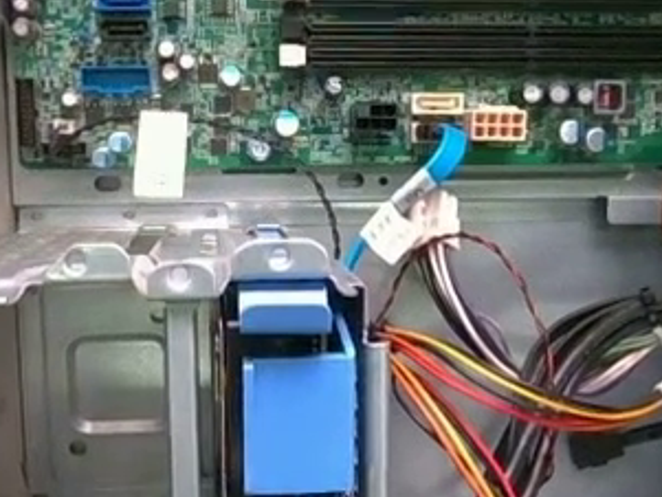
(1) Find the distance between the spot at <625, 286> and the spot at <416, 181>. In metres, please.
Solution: 0.120 m.
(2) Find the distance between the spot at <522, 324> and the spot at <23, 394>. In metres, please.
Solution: 0.182 m.
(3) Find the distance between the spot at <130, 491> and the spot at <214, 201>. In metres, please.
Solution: 0.111 m.
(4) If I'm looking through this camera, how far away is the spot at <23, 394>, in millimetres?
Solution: 304 mm.
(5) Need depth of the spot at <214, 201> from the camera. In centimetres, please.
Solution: 30.0 cm.
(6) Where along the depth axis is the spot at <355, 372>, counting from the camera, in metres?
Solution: 0.172 m.
